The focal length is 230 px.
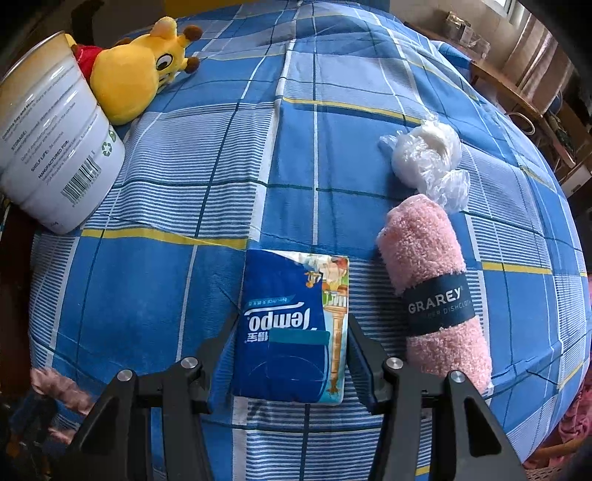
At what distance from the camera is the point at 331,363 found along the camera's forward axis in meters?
0.093

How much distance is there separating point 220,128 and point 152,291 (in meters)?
0.147

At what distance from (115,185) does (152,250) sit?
9.4 centimetres

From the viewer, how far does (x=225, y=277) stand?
129 mm

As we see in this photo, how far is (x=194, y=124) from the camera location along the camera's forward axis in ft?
0.577

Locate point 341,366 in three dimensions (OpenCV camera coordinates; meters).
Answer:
(0.023, 0.049, 0.093)

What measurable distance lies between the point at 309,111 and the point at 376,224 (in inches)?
4.93

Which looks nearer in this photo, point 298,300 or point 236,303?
point 298,300

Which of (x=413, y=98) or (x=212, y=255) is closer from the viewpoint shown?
(x=212, y=255)

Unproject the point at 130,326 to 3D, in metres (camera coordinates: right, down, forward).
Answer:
(-0.103, 0.044, 0.116)

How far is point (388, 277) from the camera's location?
131mm

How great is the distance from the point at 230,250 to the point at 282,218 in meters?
0.039

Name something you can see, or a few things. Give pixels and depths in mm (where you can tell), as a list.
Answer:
- blue checked cloth (177, 296): 125 mm
- tin (55, 147)

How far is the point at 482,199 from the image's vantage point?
15.6 cm

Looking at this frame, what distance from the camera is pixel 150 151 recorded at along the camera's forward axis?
163 mm

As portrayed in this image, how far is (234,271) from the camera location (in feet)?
0.428

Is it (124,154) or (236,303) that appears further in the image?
(124,154)

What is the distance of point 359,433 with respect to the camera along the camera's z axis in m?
0.097
